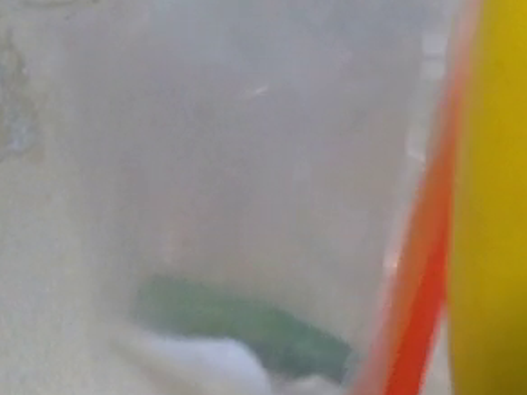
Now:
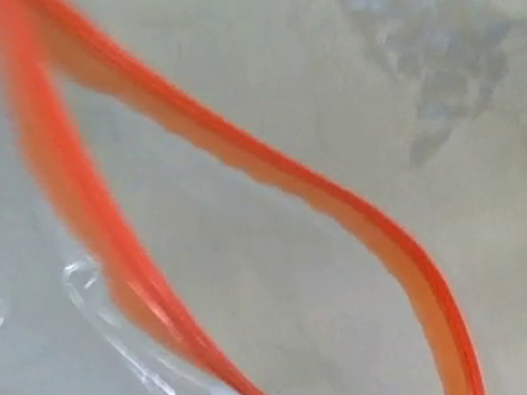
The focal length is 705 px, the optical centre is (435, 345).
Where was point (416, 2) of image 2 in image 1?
out of view
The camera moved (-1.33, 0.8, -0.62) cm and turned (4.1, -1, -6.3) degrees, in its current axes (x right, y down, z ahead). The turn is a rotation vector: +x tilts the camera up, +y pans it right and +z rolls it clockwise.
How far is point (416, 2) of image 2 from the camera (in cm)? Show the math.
In image 1: out of view, so can't triangulate
Estimated depth ≈ 39.8 cm
